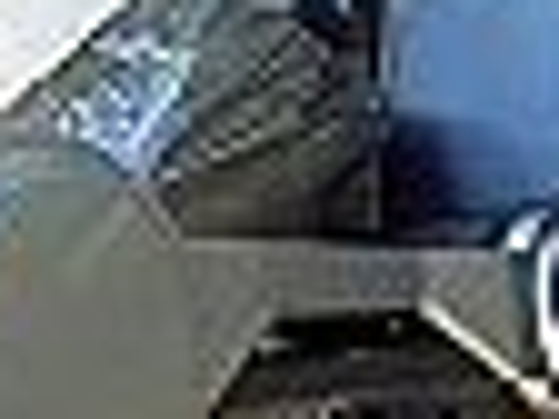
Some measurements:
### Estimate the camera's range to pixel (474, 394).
Estimated at 59.1 cm.

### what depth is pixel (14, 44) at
144.5 cm from the camera.

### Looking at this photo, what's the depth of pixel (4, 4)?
The camera is 147.2 cm from pixel (4, 4).

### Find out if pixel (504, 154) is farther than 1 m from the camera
No

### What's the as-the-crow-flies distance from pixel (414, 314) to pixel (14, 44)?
About 111.3 cm, straight-line.

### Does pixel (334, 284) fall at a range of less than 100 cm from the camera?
Yes

